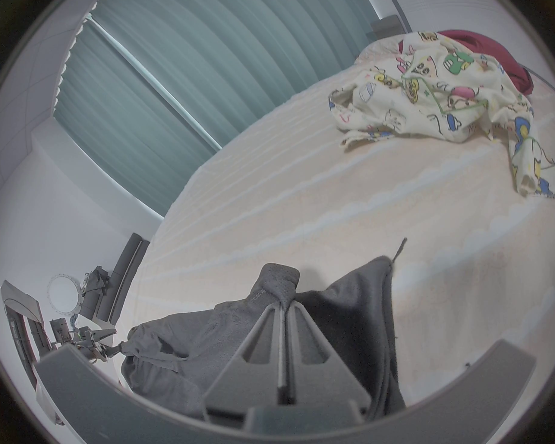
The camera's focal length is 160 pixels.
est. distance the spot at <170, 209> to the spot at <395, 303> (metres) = 1.22
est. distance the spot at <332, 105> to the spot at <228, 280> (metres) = 0.30
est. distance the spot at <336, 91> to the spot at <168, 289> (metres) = 0.51
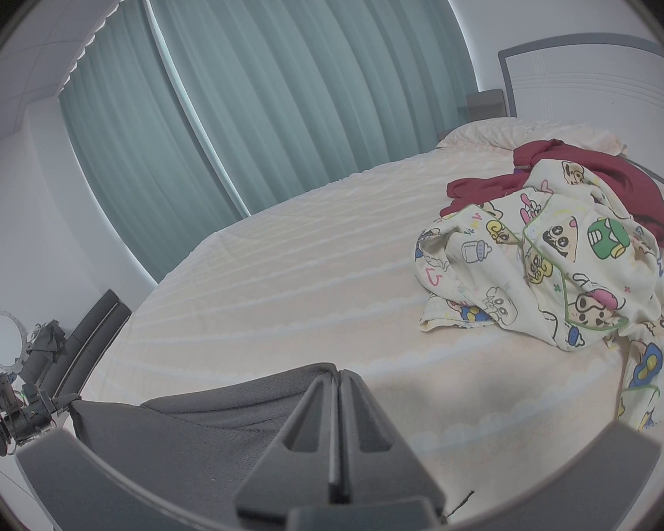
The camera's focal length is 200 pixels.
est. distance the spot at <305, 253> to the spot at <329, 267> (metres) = 0.10
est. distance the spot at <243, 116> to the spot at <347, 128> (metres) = 0.66
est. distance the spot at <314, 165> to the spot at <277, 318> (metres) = 1.18
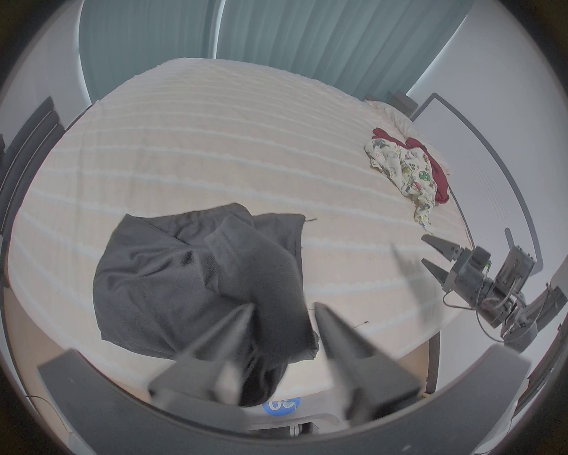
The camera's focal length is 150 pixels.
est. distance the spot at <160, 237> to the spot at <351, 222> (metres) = 0.33
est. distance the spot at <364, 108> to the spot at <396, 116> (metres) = 0.28
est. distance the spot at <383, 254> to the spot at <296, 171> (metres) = 0.26
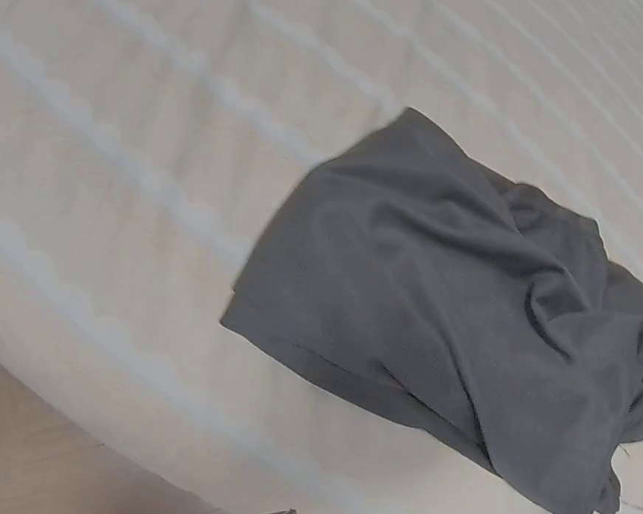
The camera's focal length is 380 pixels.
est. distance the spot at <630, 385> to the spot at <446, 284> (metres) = 0.17
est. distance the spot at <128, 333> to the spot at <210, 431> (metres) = 0.06
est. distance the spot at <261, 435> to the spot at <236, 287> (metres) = 0.08
